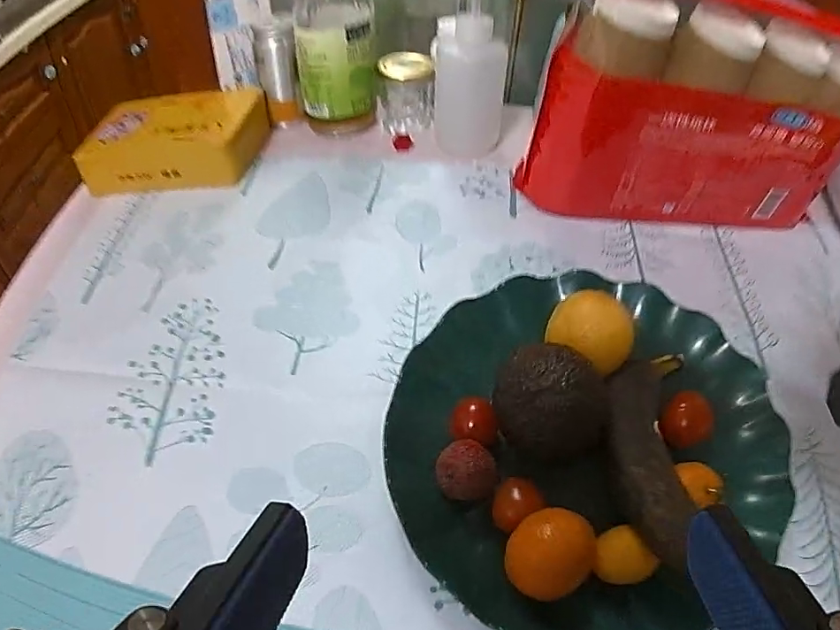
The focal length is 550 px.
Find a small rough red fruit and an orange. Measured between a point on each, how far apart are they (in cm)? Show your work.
Small rough red fruit: pixel (467, 475), depth ≈ 26.9 cm
Orange: pixel (550, 550), depth ≈ 23.6 cm
Gap in the image plane ≈ 4.8 cm
Depth gap = 26.9 − 23.6 = 3.3 cm
Total distance = √(gap in the image plane² + depth gap²) = √(4.8² + 3.3²) = 5.8 cm
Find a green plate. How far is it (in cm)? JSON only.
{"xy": [659, 615], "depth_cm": 25.0}
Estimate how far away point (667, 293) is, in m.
0.40
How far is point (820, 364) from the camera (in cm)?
37.3
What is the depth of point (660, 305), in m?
0.36
